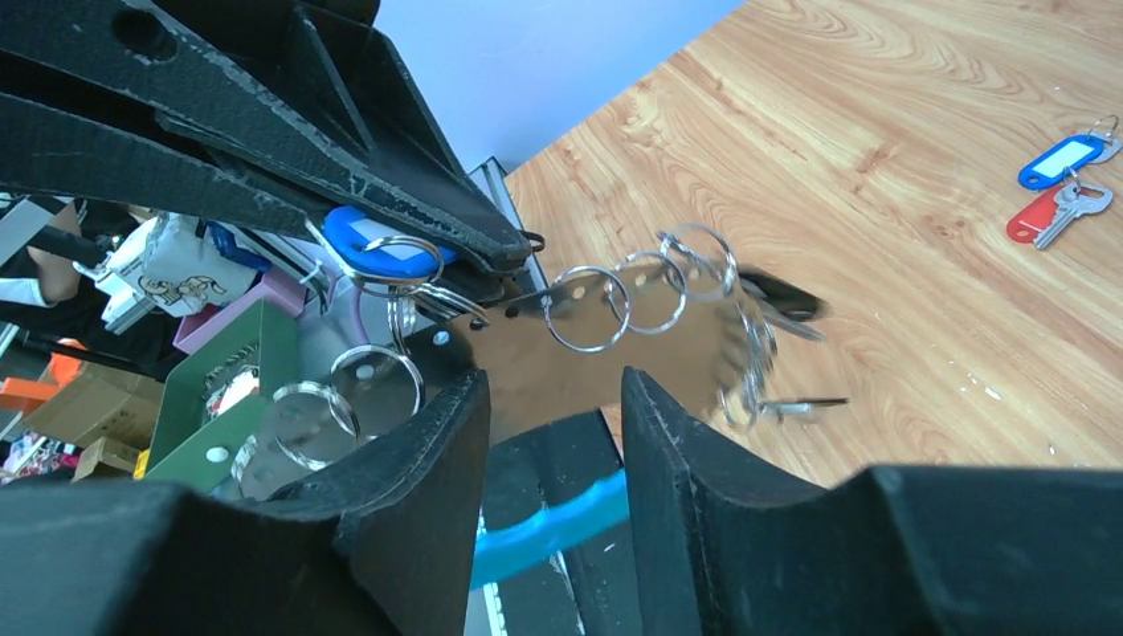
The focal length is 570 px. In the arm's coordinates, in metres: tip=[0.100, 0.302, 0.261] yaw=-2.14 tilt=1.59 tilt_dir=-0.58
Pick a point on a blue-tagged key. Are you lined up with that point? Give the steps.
Blue-tagged key: at (395, 261)
Going straight down, the gripper lands at: (533, 383)
Error right in the picture ≈ 0.003 m
Error up in the picture ≈ -0.005 m (measured parallel to the ground, though from here the point appears above the landing spot)
Picture right, in the arm's axes = (cos(yaw), sin(yaw)) = (cos(-2.14), sin(-2.14)) = (-0.539, -0.842)
Picture up, in the arm's axes = (-sin(yaw), cos(yaw)) = (0.842, -0.539)
Move = error right × picture right + error up × picture up = 0.003 × (-0.539, -0.842) + (-0.005) × (0.842, -0.539) = (-0.006, 0.000) m
Goal = tip + move = (0.100, 0.302) + (-0.006, 0.000) = (0.094, 0.302) m
Distance to move = √((-0.006)² + 0.000²) = 0.006 m
Lined up (within 0.02 m)? 0.006 < 0.02, so yes
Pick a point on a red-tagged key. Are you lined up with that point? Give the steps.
Red-tagged key: at (1030, 219)
Going straight down, the gripper lands at: (533, 383)
Error right in the picture ≈ 0.210 m
Error up in the picture ≈ 0.191 m
Picture right, in the arm's axes = (cos(yaw), sin(yaw)) = (cos(-2.14), sin(-2.14)) = (-0.539, -0.842)
Picture up, in the arm's axes = (-sin(yaw), cos(yaw)) = (0.842, -0.539)
Move = error right × picture right + error up × picture up = 0.210 × (-0.539, -0.842) + 0.191 × (0.842, -0.539) = (0.048, -0.280) m
Goal = tip + move = (0.100, 0.302) + (0.048, -0.280) = (0.148, 0.022) m
Distance to move = √(0.048² + (-0.280)²) = 0.284 m
Lined up (within 0.02 m)? 0.284 ≥ 0.02, so no
